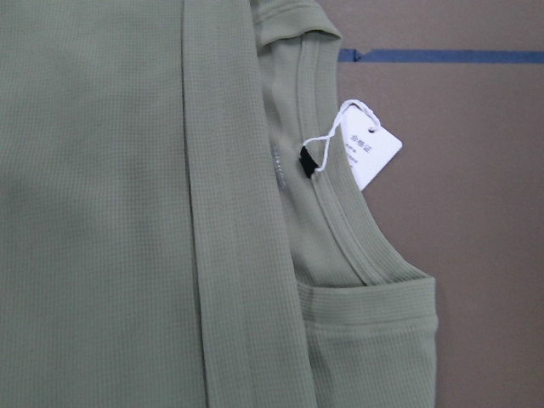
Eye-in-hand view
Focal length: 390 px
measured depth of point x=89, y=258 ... 0.20 metres
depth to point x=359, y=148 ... 0.23 metres
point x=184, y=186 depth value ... 0.22 metres
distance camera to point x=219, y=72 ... 0.24 metres
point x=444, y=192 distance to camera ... 0.23 metres
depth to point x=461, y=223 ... 0.23 metres
